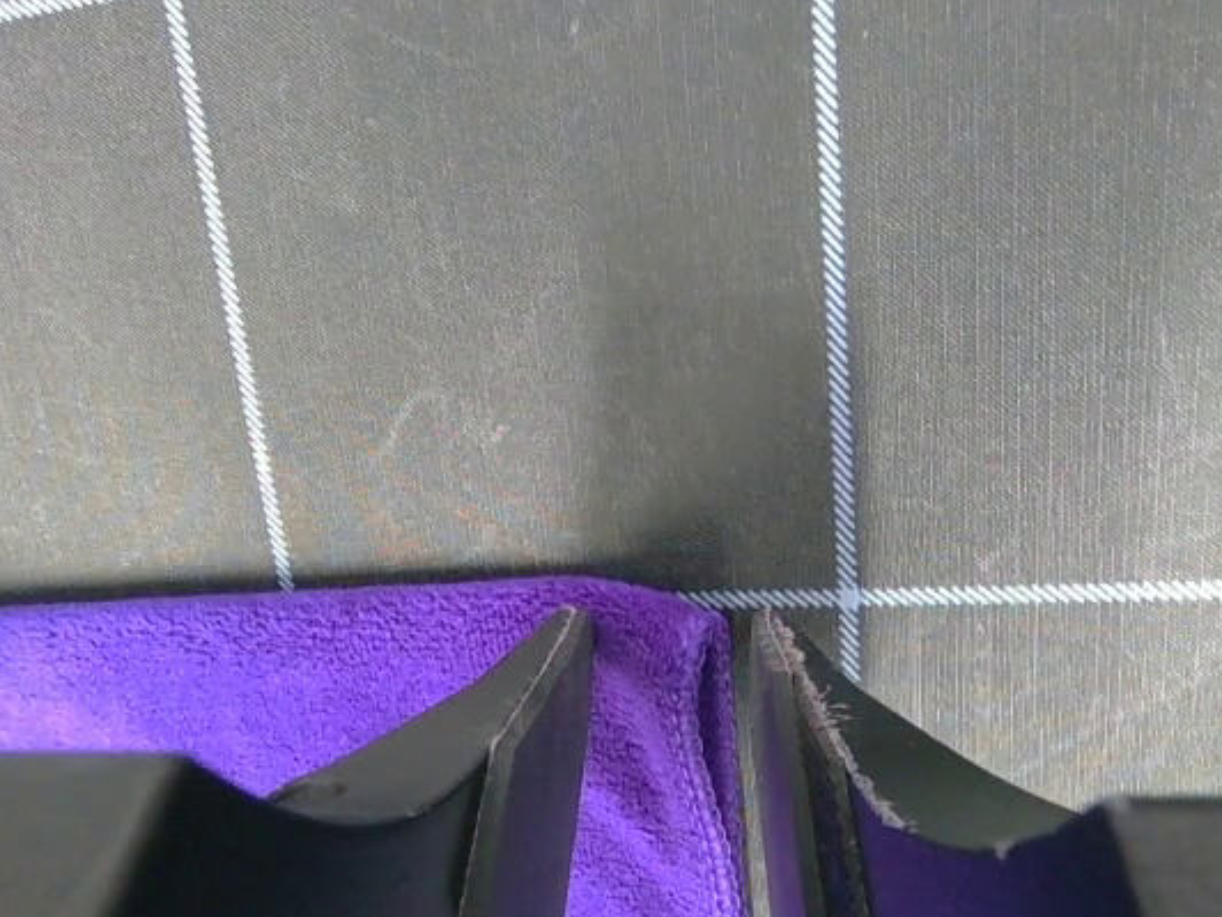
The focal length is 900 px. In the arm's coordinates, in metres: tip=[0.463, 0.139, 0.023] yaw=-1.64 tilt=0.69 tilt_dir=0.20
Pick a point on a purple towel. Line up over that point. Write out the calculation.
Purple towel: at (258, 683)
Spot straight below the gripper: (666, 635)
Gap right in the picture ≈ -0.080 m
Gap up in the picture ≈ -0.018 m
Picture right, in the arm's axes = (cos(yaw), sin(yaw)) = (cos(-1.64), sin(-1.64)) = (-0.069, -0.998)
Picture up, in the arm's axes = (-sin(yaw), cos(yaw)) = (0.998, -0.069)
Move = gap right × picture right + gap up × picture up = -0.080 × (-0.069, -0.998) + (-0.018) × (0.998, -0.069) = (-0.012, 0.081) m
Goal = tip + move = (0.463, 0.139) + (-0.012, 0.081) = (0.451, 0.220) m
Length of the move = √((-0.012)² + 0.081²) = 0.082 m
Lined up to begin with (within 0.02 m)? 0.082 ≥ 0.02, so no
